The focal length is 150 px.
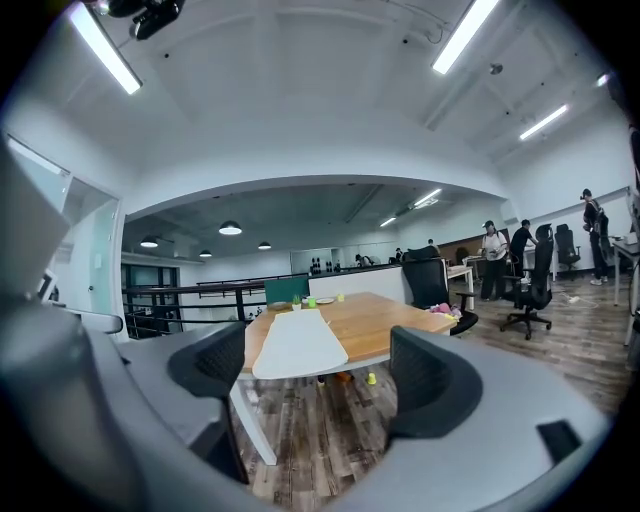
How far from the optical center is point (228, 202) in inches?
154.12

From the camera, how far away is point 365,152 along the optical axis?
1.771 m

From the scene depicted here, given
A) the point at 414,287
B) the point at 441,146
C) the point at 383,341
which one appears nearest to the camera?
the point at 383,341

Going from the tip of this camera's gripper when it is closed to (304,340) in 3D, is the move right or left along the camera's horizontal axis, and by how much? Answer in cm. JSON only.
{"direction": "left", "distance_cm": 5.2}

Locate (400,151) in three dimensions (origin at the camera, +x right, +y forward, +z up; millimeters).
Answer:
(1242, 1849, 1532)

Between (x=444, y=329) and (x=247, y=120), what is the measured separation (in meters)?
2.935

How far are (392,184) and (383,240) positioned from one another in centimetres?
431.1

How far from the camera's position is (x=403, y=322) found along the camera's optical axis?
24.55 inches

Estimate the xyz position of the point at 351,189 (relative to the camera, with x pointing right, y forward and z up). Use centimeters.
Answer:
(97.6, 415.2, 185.7)

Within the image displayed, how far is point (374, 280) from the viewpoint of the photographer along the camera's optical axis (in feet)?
4.968

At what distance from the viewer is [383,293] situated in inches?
59.43

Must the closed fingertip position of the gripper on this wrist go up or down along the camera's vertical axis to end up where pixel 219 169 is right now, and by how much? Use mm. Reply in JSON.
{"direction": "up", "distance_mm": 1106}

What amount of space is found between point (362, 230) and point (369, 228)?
30.4cm

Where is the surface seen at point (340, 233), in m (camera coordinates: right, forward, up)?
(0.922, 6.126, 0.802)

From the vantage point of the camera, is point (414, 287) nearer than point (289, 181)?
Yes

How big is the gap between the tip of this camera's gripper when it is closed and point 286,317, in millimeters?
926

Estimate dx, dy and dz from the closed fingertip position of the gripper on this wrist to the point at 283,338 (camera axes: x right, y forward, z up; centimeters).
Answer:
(-15.2, 52.1, -34.1)

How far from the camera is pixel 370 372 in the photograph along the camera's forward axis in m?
1.194

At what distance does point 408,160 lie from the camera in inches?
72.95

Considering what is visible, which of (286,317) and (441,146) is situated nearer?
(286,317)

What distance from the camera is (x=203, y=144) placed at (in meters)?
1.542

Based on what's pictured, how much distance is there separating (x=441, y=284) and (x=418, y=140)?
2.363m

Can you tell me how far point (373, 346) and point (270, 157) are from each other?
2057 mm

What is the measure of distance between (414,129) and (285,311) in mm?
3383

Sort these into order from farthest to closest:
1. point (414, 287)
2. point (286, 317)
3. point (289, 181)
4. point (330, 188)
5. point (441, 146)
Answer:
1. point (330, 188)
2. point (441, 146)
3. point (289, 181)
4. point (414, 287)
5. point (286, 317)

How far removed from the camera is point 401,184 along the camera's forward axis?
6.428 ft

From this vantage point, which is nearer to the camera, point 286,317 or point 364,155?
point 286,317
